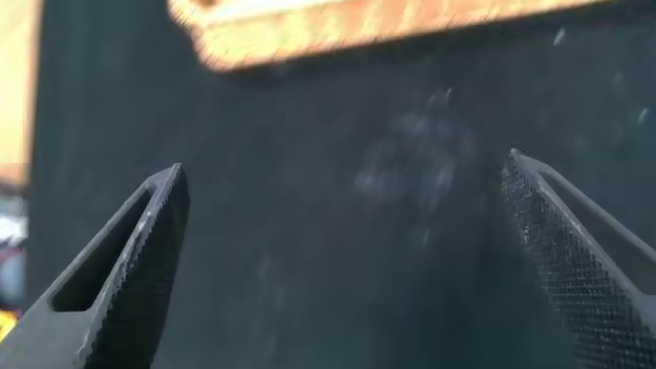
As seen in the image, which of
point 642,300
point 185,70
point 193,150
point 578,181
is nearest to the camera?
point 642,300

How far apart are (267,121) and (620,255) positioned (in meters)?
0.320

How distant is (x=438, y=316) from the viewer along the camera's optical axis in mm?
317

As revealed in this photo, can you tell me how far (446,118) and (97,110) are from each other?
0.320 metres

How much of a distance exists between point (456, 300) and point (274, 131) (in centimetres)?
20.2

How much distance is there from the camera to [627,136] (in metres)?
0.345

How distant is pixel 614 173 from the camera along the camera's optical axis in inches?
13.28

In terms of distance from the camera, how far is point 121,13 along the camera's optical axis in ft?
1.404

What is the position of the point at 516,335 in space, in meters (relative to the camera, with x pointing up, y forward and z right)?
(-0.108, 0.310, 0.135)

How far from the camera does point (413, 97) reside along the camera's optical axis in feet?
1.217

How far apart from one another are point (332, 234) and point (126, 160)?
199mm

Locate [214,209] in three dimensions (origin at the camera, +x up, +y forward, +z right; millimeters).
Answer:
(-21, 356, -95)

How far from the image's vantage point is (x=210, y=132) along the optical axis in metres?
0.378

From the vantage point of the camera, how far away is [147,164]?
37.4 centimetres

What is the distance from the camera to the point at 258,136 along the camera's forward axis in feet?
1.223

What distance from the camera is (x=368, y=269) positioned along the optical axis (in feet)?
1.087

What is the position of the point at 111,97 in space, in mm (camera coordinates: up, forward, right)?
(83, 399, -207)

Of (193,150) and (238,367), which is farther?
(193,150)

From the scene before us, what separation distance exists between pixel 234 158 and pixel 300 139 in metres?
0.060

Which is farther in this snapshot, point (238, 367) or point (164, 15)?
point (164, 15)

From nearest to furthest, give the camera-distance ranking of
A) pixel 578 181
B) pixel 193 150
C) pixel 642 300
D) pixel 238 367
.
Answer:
pixel 642 300
pixel 238 367
pixel 578 181
pixel 193 150

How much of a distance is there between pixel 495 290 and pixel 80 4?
483mm

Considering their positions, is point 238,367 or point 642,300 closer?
point 642,300
